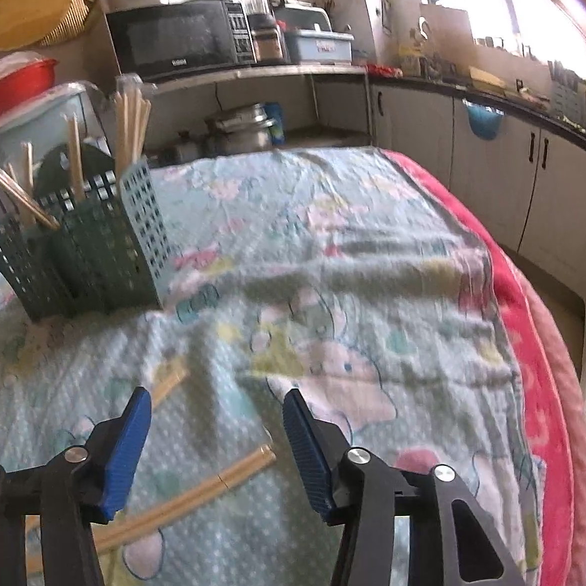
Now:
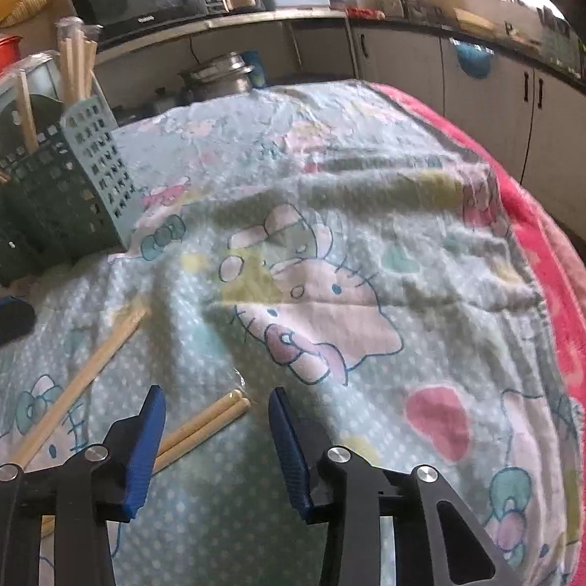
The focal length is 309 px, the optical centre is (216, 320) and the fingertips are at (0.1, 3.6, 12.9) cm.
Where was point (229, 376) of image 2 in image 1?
[259, 434]
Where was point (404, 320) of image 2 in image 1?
[400, 395]
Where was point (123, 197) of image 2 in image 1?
[161, 258]
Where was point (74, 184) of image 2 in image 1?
[122, 243]
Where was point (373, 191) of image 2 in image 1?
[384, 279]
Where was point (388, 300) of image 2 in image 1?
[388, 378]
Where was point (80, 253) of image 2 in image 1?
[115, 305]
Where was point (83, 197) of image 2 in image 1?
[128, 256]
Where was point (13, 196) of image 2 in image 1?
[59, 243]
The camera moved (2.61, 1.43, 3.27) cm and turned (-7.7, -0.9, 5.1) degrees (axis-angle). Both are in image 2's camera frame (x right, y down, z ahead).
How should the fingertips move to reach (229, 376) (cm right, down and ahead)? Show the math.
Same point in image 1: (259, 434)
Lens distortion: too large to triangulate
Estimated depth ≈ 14.1 cm
Right of the camera = (x - centre x) × depth / focal length = (229 - 216) × 14.1 / 309 = 0.6 cm
Down from the camera = (y - centre y) × depth / focal length = (376 - 320) × 14.1 / 309 = 2.6 cm
Offset = (right, down, depth) - fingertips = (0.6, 2.6, 14.1) - (0.1, 3.6, 12.9) = (0.5, -1.0, 1.2) cm
Is that point where the fingertips would close? maybe
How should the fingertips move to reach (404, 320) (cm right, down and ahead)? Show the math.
Same point in image 1: (400, 395)
Lens distortion: too large to triangulate
Estimated depth ≈ 13.1 cm
Right of the camera ≈ 9.2 cm
Down from the camera ≈ 0.0 cm
Offset = (right, down, depth) - fingertips = (9.2, 0.0, 13.1) - (0.1, 3.6, 12.9) = (9.1, -3.6, 0.2) cm
Is that point where the fingertips would close? no
